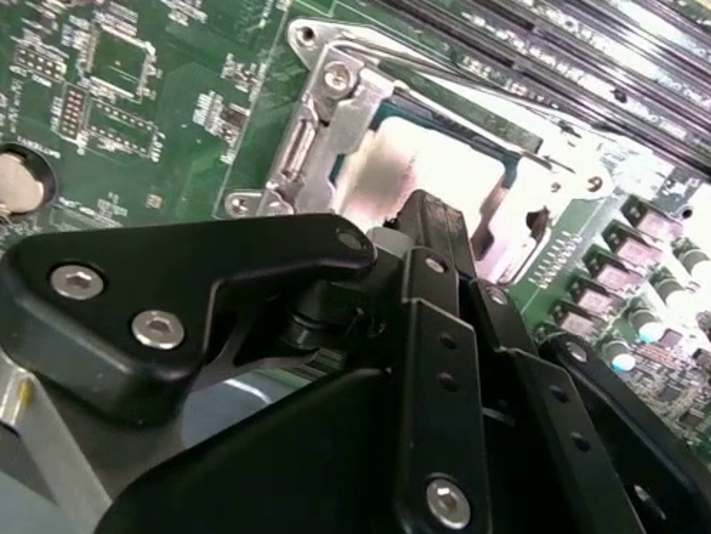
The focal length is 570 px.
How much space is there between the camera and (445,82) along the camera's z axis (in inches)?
6.14

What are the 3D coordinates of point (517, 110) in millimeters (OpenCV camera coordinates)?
(46, -44, 158)

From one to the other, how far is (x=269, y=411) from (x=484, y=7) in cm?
11.8

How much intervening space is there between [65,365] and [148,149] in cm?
11.8

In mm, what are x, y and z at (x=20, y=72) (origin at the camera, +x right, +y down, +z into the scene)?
(-97, -56, 167)

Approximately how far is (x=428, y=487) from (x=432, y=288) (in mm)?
53

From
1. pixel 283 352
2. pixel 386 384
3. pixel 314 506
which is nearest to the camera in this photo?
pixel 314 506

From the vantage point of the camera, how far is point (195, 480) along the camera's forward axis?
0.207 feet

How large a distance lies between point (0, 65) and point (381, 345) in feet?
0.474

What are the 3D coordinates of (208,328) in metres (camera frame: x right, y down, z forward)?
(-0.020, 0.008, 0.079)

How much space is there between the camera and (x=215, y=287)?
0.286ft

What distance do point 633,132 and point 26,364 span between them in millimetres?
155

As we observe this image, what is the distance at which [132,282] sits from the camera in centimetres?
8.0

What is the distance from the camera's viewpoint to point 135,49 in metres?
0.161

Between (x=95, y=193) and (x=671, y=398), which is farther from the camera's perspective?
(x=671, y=398)

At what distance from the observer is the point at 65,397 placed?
0.242 feet

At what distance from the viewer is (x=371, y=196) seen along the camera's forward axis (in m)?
0.169

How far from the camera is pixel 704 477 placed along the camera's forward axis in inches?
3.78

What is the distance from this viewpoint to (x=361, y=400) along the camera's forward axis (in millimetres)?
85

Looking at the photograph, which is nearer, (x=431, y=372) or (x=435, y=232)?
(x=431, y=372)

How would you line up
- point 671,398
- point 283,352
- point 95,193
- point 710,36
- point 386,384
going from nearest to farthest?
point 386,384, point 283,352, point 710,36, point 95,193, point 671,398

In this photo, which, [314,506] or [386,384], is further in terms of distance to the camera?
[386,384]

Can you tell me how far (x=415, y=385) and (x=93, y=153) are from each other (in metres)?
0.142
